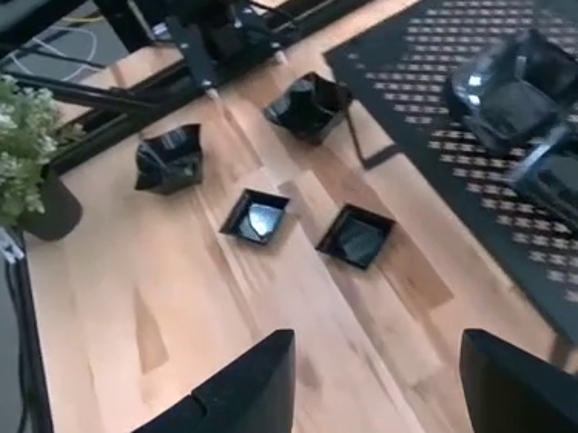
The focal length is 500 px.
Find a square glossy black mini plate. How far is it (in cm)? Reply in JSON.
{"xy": [353, 239], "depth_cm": 50.7}
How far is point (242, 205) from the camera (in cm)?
56.2
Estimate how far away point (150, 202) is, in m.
0.617
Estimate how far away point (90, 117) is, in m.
0.698
